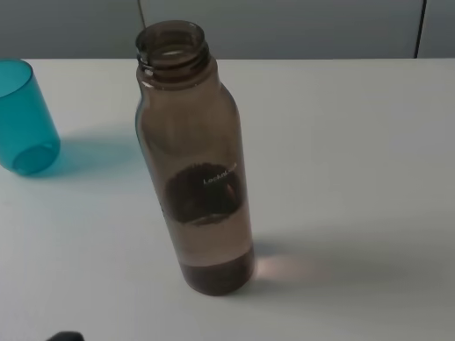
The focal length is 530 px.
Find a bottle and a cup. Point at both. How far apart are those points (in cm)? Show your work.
Bottle: at (195, 166), depth ~ 34.5 cm
Cup: at (23, 118), depth ~ 52.0 cm
Offset across the image ~ 20.1 cm
Depth offset = 52.0 - 34.5 = 17.5 cm
Total distance = sqrt(offset across the image**2 + depth offset**2) = sqrt(20.1**2 + 17.5**2) = 26.7 cm
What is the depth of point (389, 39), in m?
0.804
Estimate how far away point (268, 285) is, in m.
0.461
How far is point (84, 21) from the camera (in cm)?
78.5
